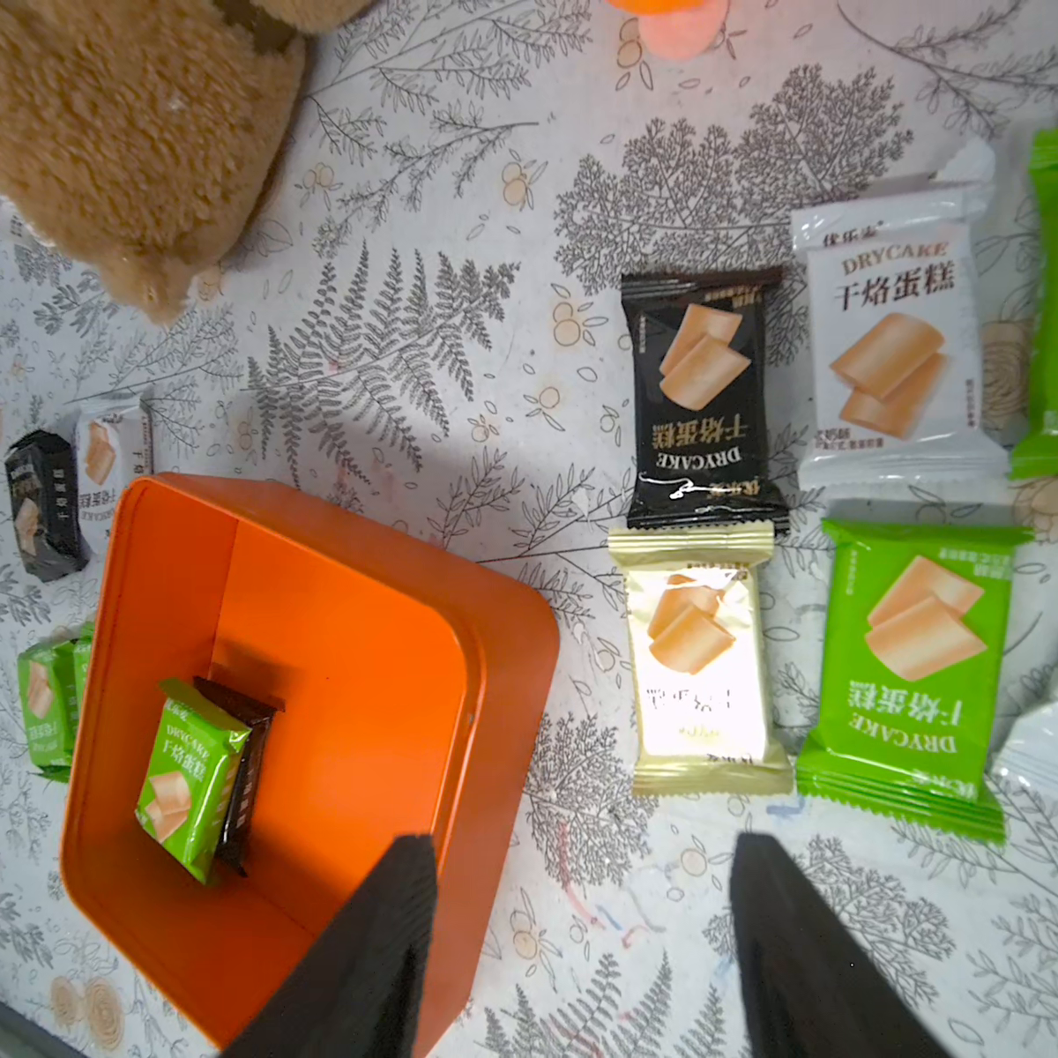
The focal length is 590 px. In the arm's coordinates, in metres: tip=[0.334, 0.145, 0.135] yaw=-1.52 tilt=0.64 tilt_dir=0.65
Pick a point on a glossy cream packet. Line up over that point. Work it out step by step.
Glossy cream packet: at (711, 747)
Going straight down, the gripper lands at: (713, 715)
Gap right in the picture ≈ -0.002 m
Gap up in the picture ≈ -0.010 m
Picture right, in the arm's axes = (cos(yaw), sin(yaw)) = (cos(-1.52), sin(-1.52)) = (0.051, -0.999)
Picture up, in the arm's axes = (-sin(yaw), cos(yaw)) = (0.999, 0.051)
Move = gap right × picture right + gap up × picture up = -0.002 × (0.051, -0.999) + (-0.010) × (0.999, 0.051) = (-0.010, 0.001) m
Goal = tip + move = (0.334, 0.145) + (-0.010, 0.001) = (0.324, 0.146) m
Distance to move = √((-0.010)² + 0.001²) = 0.010 m
Lined up before moving (within 0.02 m)? 0.010 < 0.02, so yes
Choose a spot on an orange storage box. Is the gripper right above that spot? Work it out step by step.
Orange storage box: at (264, 592)
Going straight down, the gripper lands at: (713, 715)
Gap right in the picture ≈ -0.220 m
Gap up in the picture ≈ 0.032 m
Picture right, in the arm's axes = (cos(yaw), sin(yaw)) = (cos(-1.52), sin(-1.52)) = (0.051, -0.999)
Picture up, in the arm's axes = (-sin(yaw), cos(yaw)) = (0.999, 0.051)
Move = gap right × picture right + gap up × picture up = -0.220 × (0.051, -0.999) + 0.032 × (0.999, 0.051) = (0.021, 0.221) m
Goal = tip + move = (0.334, 0.145) + (0.021, 0.221) = (0.355, 0.366) m
Distance to move = √(0.021² + 0.221²) = 0.222 m
Lined up (within 0.02 m)? 0.222 ≥ 0.02, so no
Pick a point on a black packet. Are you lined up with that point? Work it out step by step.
Black packet: at (705, 482)
Going straight down, the gripper lands at: (713, 715)
Gap right in the picture ≈ 0.000 m
Gap up in the picture ≈ 0.070 m
Picture right, in the arm's axes = (cos(yaw), sin(yaw)) = (cos(-1.52), sin(-1.52)) = (0.051, -0.999)
Picture up, in the arm's axes = (-sin(yaw), cos(yaw)) = (0.999, 0.051)
Move = gap right × picture right + gap up × picture up = 0.000 × (0.051, -0.999) + 0.070 × (0.999, 0.051) = (0.070, 0.004) m
Goal = tip + move = (0.334, 0.145) + (0.070, 0.004) = (0.404, 0.149) m
Distance to move = √(0.070² + 0.004²) = 0.070 m
Lined up (within 0.02 m)? 0.070 ≥ 0.02, so no
